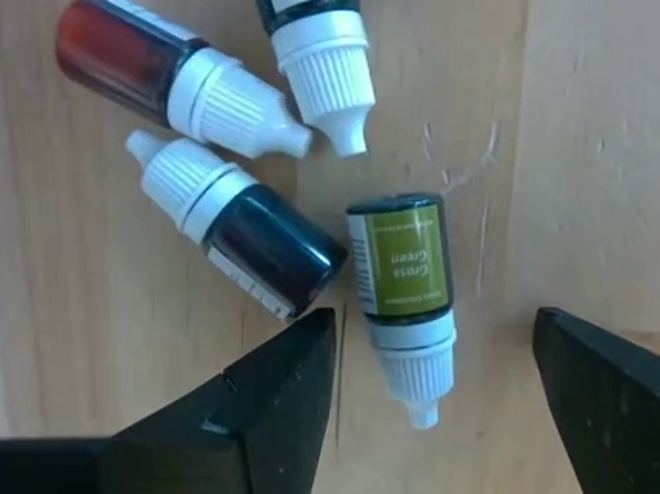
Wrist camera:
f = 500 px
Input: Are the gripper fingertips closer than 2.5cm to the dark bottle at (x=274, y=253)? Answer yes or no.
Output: no
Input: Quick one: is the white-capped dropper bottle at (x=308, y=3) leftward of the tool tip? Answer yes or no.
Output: yes
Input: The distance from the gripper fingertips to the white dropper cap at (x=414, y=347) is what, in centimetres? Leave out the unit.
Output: 1.4
